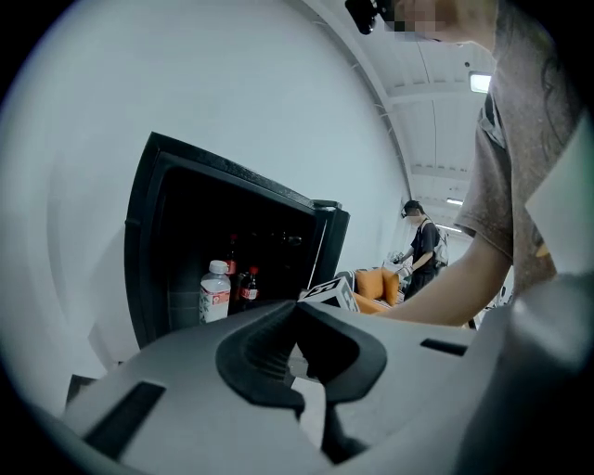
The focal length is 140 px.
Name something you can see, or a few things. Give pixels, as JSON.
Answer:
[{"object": "clear bottle", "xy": [215, 291]}]

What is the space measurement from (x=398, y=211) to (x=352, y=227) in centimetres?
235.7

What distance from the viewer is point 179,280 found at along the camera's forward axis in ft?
1.240

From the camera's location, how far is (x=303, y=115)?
0.682 meters

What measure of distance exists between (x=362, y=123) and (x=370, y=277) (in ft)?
5.342

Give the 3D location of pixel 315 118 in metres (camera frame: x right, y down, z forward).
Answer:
(0.115, -0.762, 0.741)

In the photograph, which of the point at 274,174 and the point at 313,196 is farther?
the point at 313,196

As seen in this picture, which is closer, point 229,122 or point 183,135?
point 183,135

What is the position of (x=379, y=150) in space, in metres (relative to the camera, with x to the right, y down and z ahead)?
(1.054, -1.108, 1.491)

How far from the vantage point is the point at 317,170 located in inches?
33.76

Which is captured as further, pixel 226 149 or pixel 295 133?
pixel 295 133

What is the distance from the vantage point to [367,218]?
61.02 inches

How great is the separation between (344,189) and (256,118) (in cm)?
84.6

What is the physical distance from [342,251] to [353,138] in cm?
106.1

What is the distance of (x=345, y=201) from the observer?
1.158 metres

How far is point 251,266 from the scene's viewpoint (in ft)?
1.324

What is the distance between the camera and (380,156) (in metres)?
1.555

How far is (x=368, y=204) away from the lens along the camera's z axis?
4.962ft
